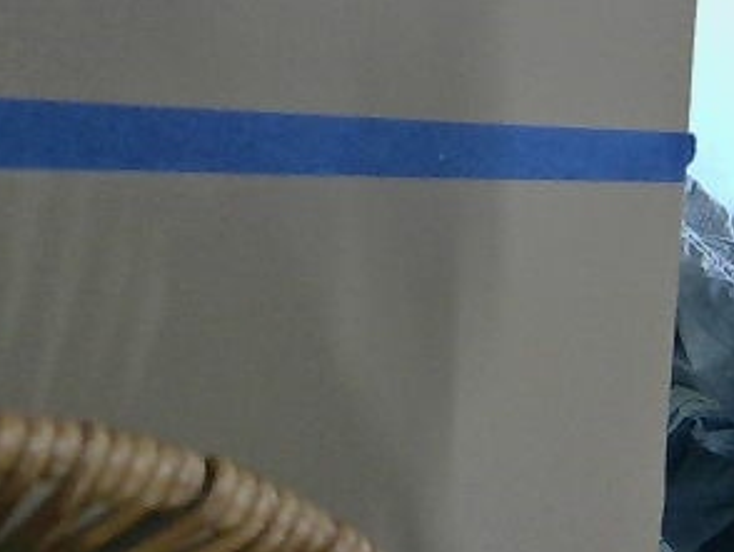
Question: Report the depth value at the surface at (350, 186). In cm, please.
Answer: Approx. 19 cm

Question: At what distance from the camera does the surface at (230, 276) appear? In cm, please.
Answer: Approx. 18 cm

Question: Give me the range from the camera to the surface at (662, 73). In cm, please.
Answer: Approx. 23 cm

Question: Say the depth of the surface at (215, 508). In cm, please.
Answer: Approx. 14 cm

